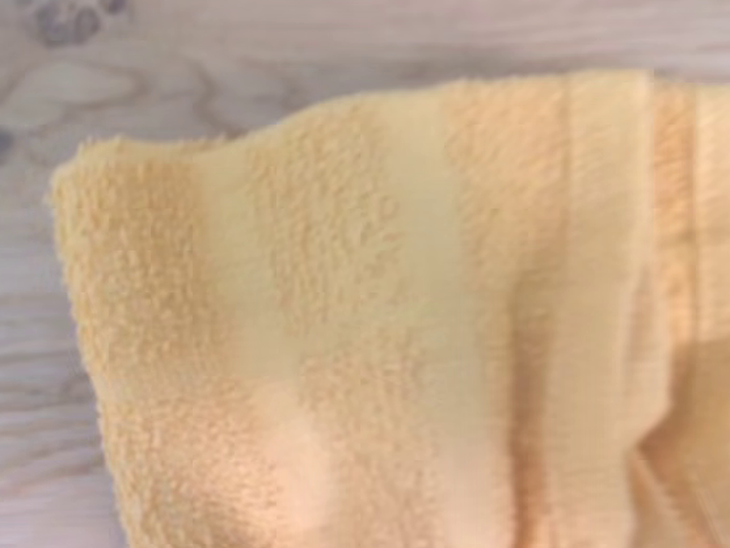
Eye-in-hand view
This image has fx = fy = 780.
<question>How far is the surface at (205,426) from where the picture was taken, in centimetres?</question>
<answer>About 15.7 cm.</answer>
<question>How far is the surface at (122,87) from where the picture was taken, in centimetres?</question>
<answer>About 20.9 cm.</answer>
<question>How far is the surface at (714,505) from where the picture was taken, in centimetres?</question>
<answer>About 17.1 cm.</answer>
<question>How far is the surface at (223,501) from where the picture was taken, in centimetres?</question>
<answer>About 15.7 cm.</answer>
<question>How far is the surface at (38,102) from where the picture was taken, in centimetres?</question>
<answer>About 20.7 cm.</answer>
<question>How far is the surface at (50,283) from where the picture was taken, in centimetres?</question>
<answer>About 19.7 cm.</answer>
